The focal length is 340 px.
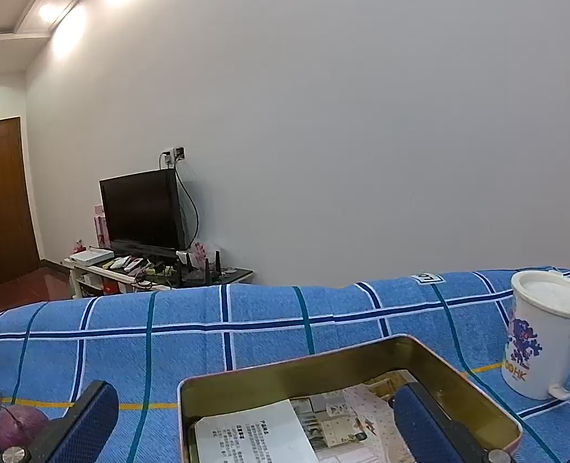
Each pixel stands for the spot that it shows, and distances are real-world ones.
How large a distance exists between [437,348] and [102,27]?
2.92 m

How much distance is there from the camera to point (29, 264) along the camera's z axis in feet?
11.21

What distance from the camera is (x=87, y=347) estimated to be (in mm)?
284

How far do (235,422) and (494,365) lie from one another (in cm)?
26.7

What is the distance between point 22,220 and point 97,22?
272.3cm

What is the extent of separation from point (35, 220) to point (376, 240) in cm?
414.6

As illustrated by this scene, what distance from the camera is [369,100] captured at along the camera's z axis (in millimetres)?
1183

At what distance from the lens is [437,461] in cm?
6.8

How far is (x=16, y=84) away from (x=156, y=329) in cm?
481.4

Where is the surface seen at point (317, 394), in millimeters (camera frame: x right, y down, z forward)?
(30, 137, 260)

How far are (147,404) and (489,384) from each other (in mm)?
322

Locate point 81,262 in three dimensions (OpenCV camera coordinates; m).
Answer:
(-1.352, 0.160, 1.933)

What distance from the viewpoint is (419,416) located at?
0.08 meters

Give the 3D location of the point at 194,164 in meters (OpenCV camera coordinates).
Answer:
(-0.474, -0.366, 1.728)

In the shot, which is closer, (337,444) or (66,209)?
(337,444)

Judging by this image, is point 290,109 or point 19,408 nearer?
point 19,408

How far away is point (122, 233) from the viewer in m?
2.00

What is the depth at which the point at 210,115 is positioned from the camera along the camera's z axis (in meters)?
1.61

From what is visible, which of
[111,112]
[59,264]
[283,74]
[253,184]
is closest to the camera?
[283,74]

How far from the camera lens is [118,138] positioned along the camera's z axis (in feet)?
6.84

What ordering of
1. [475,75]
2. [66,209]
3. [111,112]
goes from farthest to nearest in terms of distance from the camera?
[66,209] > [111,112] > [475,75]

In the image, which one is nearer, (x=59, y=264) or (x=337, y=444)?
(x=337, y=444)

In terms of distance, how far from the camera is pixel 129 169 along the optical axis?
6.787 ft
